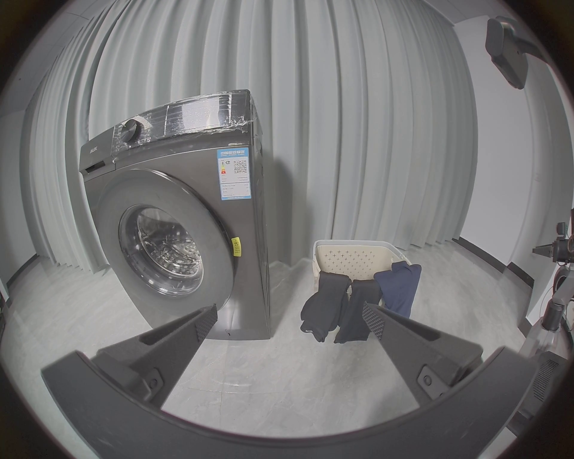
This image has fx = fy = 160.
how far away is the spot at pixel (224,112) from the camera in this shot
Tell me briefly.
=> The distance from the camera to the spot at pixel (224,112) is 252 mm.
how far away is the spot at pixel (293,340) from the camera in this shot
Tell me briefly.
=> The distance from the camera to the spot at pixel (293,340) is 579 mm.
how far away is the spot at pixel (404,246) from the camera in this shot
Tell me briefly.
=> The distance from the camera to the spot at pixel (404,246) is 1163 mm.
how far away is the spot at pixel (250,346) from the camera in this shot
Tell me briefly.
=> The distance from the camera to the spot at pixel (250,346) is 549 mm.
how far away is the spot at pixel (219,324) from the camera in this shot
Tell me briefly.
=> The distance from the camera to the spot at pixel (219,324) is 504 mm.
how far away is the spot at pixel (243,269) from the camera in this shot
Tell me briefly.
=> The distance from the camera to the spot at pixel (243,269) is 408 mm.
